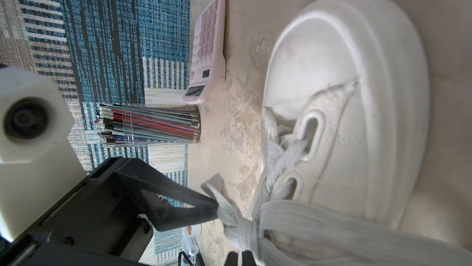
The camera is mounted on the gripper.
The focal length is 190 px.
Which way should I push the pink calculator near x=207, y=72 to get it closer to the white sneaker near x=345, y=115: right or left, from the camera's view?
Right.
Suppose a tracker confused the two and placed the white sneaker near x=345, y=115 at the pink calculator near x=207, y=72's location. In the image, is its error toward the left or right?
Left.
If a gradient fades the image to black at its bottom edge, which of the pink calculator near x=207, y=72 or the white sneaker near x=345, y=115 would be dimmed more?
The white sneaker.
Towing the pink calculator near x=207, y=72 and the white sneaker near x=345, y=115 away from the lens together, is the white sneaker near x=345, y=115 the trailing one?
Yes.
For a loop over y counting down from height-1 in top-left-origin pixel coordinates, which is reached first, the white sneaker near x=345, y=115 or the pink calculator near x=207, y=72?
The white sneaker.
